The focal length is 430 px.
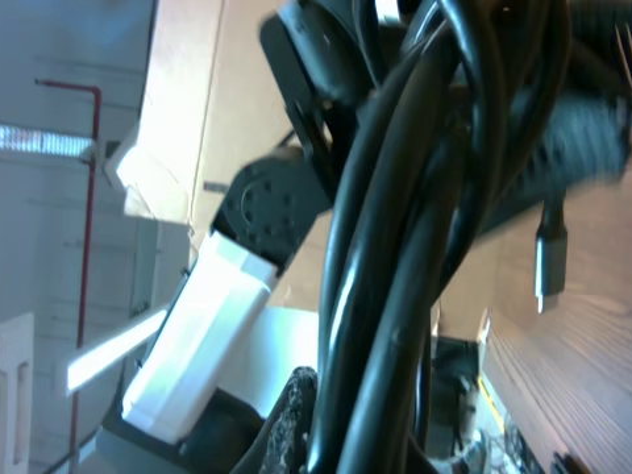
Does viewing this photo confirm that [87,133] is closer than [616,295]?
No

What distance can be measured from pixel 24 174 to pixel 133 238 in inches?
31.54

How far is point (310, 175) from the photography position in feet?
0.825

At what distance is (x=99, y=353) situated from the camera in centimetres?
292.7

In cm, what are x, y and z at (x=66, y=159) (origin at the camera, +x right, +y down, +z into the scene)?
(-177.1, -55.1, 319.3)

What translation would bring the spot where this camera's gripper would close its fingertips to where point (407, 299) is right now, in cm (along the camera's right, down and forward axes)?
(0.5, -2.5, -3.3)

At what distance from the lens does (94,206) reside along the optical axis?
3.225 m

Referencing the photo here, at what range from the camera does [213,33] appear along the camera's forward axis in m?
0.948

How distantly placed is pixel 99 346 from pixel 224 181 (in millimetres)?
2491

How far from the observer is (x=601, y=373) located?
0.464m

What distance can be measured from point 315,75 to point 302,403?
0.210 m

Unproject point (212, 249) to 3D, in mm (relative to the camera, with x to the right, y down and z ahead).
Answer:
(-67, 8, 289)

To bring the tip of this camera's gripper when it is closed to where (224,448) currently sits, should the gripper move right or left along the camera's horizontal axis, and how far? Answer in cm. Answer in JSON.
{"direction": "left", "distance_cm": 8.3}

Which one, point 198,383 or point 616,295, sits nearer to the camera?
point 198,383

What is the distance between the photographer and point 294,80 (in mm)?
251

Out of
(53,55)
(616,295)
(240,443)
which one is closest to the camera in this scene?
(240,443)

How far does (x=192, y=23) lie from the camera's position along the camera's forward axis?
953 millimetres

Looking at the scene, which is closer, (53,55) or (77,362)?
(77,362)

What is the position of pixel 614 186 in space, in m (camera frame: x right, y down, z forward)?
(0.361, -0.061, 0.485)

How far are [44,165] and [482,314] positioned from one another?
10.681ft

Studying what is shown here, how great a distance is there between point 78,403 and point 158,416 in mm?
3589

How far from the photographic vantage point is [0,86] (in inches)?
117.18

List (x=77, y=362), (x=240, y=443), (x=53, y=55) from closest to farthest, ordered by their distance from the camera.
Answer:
(x=240, y=443), (x=77, y=362), (x=53, y=55)

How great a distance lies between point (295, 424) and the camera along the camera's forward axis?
0.067 m

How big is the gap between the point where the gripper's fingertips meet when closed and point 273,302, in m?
0.882

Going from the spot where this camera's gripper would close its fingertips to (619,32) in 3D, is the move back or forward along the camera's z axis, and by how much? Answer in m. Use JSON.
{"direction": "forward", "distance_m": 0.060}

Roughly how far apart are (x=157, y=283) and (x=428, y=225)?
3424 mm
